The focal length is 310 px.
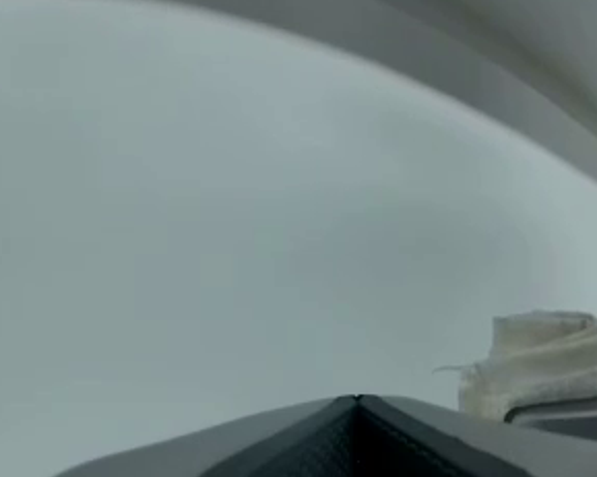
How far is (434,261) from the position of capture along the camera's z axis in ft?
1.083

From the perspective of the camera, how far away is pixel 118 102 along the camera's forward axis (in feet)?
0.810

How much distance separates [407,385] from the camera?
334mm

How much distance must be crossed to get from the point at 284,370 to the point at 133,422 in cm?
15.9

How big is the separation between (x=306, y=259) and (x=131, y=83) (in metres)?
0.222

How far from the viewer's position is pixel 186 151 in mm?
264

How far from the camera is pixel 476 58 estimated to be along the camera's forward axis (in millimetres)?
329

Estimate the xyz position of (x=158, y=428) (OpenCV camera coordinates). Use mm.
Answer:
(-144, 184, 275)

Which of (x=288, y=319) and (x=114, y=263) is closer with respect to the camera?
(x=114, y=263)

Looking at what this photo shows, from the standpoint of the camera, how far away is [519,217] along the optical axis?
0.360 metres

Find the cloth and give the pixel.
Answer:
(546, 352)

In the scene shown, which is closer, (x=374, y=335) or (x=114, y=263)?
(x=114, y=263)

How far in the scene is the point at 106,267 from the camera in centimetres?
25.6

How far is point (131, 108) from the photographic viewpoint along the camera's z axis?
0.820ft

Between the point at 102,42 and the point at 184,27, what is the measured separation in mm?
75

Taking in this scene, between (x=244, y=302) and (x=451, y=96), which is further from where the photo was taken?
(x=451, y=96)

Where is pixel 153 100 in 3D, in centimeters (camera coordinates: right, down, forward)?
(-12.7, -11.8, 25.4)

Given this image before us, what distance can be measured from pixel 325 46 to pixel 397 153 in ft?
0.433
